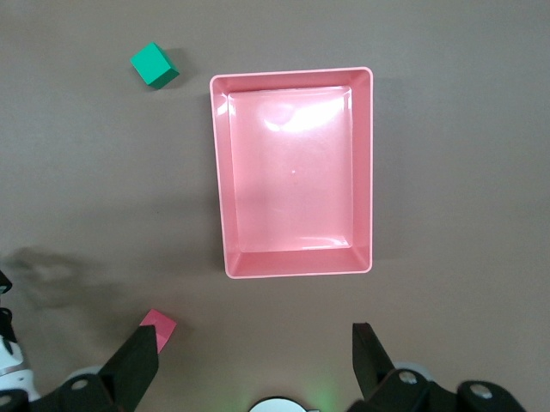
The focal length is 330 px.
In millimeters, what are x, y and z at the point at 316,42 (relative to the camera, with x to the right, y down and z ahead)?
(68, -284, 568)

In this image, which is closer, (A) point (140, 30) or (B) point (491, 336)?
(A) point (140, 30)

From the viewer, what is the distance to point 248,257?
0.627m

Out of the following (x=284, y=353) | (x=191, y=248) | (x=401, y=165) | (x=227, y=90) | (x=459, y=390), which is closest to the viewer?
(x=459, y=390)

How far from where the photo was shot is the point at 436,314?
66.7cm

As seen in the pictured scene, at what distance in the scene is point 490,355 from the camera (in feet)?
2.245

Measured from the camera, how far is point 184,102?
59.3 centimetres

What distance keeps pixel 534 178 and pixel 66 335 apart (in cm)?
97.5

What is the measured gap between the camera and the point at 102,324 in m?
0.685

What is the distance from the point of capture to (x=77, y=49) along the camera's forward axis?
0.577m

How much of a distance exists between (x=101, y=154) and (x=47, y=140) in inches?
4.05

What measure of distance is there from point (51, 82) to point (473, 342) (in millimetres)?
956

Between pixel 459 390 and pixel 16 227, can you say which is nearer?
pixel 459 390

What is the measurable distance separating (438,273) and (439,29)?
0.443m

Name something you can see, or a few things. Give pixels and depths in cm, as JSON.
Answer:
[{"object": "pink tray", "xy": [296, 267], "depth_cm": 57.0}]

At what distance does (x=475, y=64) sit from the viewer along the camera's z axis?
22.45 inches

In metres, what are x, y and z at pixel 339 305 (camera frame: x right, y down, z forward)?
(0.126, 0.198, 0.667)

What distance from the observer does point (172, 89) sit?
589 mm
